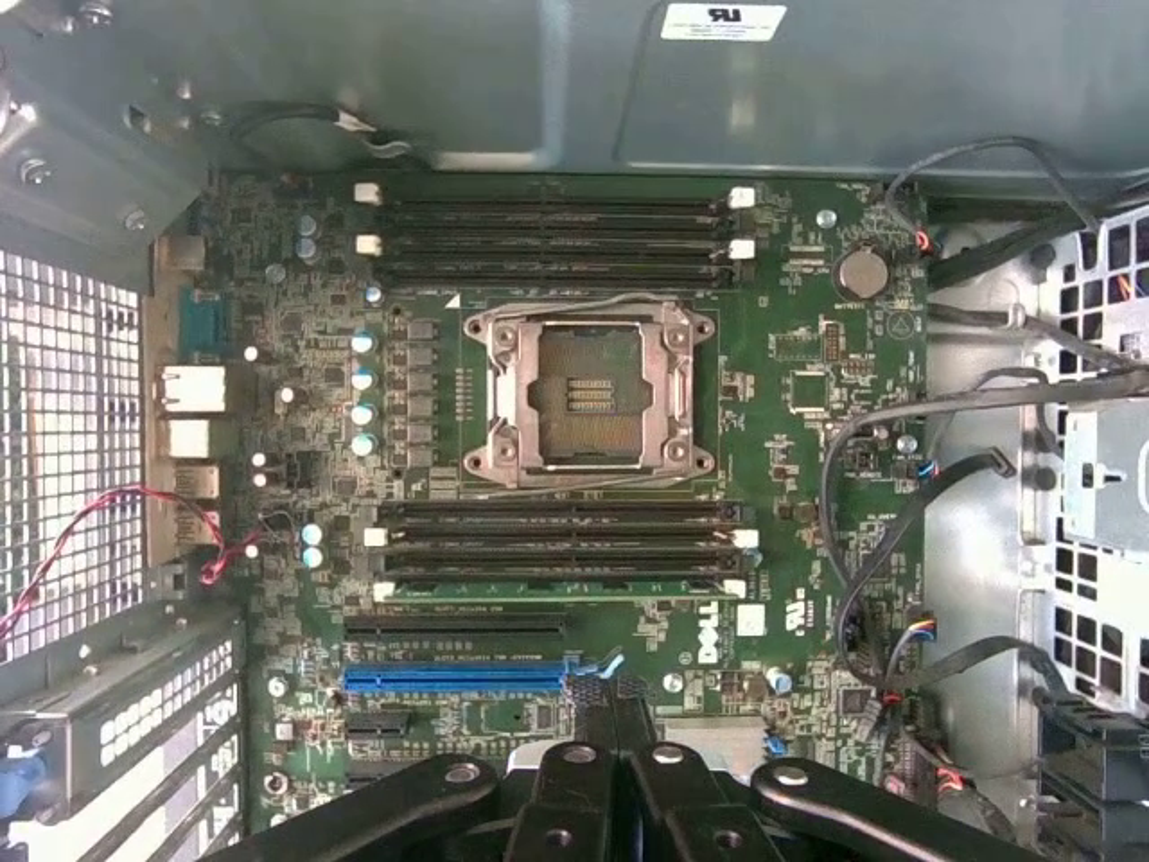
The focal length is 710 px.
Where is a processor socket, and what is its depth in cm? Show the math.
Pixel: (587, 378)
Endpoints: (489, 395), (692, 395)
Span in the image = 692 - 489 = 203 px
True span: about 8.4 cm
Depth = focal length * true span / span in the image = 710 * 8.4 / 203 = 29.4 cm
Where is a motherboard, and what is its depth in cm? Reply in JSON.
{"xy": [521, 426], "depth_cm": 28.9}
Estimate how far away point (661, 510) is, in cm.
29.6
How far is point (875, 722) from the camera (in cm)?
30.0
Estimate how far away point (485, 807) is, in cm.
8.9
